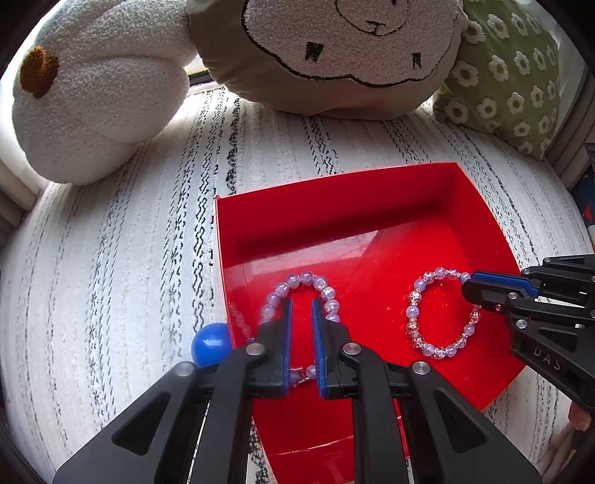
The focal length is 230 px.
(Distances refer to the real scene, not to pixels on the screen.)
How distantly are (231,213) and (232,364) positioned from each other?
10.0 cm

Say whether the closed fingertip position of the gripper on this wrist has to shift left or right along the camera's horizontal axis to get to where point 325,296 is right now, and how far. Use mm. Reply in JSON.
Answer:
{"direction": "right", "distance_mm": 20}

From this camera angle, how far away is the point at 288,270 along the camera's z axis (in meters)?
0.168

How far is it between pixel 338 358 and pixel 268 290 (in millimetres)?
93

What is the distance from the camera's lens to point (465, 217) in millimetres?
163

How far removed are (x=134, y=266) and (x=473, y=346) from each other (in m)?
0.308

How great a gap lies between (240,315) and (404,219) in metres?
0.157

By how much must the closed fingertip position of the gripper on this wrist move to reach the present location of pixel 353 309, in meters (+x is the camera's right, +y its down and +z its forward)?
(0.041, 0.009, 0.025)

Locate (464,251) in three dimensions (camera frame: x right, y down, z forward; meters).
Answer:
(0.157, 0.004, 0.172)

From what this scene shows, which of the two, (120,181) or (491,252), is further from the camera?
(120,181)

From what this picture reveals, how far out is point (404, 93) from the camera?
8.25 inches

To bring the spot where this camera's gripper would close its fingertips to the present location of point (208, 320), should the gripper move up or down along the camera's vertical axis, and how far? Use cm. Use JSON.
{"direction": "down", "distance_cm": 1.9}

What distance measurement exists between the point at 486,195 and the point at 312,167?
226 mm

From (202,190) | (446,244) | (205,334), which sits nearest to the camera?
(205,334)

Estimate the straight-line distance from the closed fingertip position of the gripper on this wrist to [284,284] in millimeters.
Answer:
30

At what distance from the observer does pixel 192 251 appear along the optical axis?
0.179 m

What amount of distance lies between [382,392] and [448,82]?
0.405 m

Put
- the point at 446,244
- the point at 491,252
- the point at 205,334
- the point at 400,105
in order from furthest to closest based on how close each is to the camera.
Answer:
the point at 400,105 > the point at 446,244 > the point at 491,252 > the point at 205,334

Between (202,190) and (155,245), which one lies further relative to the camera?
(202,190)

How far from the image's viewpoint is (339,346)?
0.083 metres

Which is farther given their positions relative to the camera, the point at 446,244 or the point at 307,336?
the point at 446,244

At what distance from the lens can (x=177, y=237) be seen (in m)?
0.184

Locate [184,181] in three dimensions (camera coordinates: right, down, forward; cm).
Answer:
(-11.8, -6.9, 21.3)

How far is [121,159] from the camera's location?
21.7 cm

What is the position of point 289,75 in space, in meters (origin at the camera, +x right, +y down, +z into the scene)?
(-0.007, -0.179, 0.189)

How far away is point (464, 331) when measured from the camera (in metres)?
0.137

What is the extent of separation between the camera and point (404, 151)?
0.233 meters
